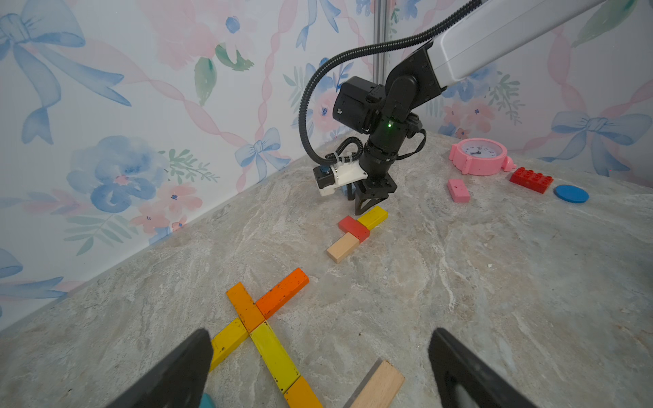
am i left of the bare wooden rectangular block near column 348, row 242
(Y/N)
Y
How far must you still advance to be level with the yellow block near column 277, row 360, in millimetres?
121 millimetres
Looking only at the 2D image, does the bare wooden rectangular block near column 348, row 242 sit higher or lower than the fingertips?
Higher
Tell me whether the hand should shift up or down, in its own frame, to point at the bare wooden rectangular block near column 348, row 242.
Down
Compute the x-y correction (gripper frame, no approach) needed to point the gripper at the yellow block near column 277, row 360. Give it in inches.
Left 2.3 inches / down 8.6 inches
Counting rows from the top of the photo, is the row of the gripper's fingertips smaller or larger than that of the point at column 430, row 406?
Smaller
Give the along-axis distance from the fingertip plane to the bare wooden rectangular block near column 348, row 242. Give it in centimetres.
29.3 centimetres
